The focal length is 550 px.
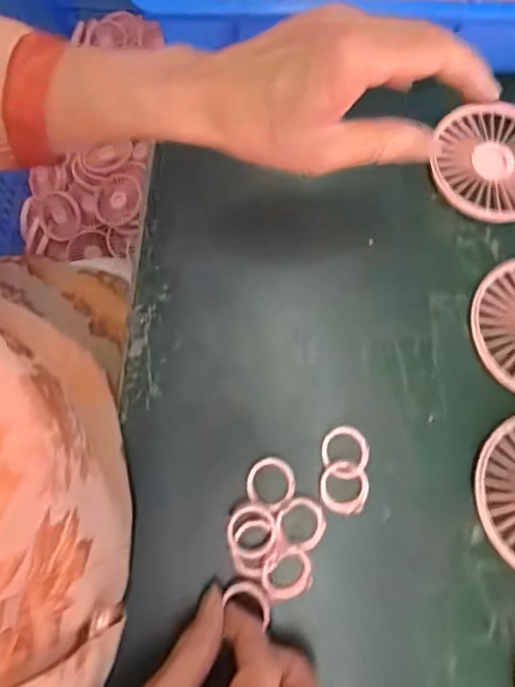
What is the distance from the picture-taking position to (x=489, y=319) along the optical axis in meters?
0.358

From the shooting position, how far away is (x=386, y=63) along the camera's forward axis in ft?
0.711

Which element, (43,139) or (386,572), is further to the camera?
(386,572)

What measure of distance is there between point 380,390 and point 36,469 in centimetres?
20.4

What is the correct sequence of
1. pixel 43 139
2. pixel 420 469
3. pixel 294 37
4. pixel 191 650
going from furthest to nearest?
1. pixel 420 469
2. pixel 191 650
3. pixel 43 139
4. pixel 294 37

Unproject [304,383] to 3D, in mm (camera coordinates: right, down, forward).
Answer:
(30, 18, 360)

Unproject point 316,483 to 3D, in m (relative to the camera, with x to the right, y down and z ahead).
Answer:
(0.035, 0.073, 0.349)

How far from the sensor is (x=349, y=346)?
0.362 meters

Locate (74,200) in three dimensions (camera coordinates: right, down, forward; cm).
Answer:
(-31.6, -25.4, 91.4)

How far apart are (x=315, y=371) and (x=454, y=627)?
0.502ft

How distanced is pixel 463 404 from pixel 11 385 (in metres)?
0.262

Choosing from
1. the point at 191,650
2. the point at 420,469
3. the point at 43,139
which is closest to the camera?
the point at 43,139

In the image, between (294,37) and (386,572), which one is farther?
(386,572)

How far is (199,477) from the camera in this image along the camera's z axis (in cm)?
35.4

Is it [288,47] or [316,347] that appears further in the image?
[316,347]

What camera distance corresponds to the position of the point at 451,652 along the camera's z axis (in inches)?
13.76

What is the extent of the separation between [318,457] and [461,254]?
0.163 meters

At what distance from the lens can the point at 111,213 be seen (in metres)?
0.865

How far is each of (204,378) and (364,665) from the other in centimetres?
17.8

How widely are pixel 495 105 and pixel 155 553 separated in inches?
14.32

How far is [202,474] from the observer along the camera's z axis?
355mm

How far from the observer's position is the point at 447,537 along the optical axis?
35.5 centimetres

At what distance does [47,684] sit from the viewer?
0.248 metres
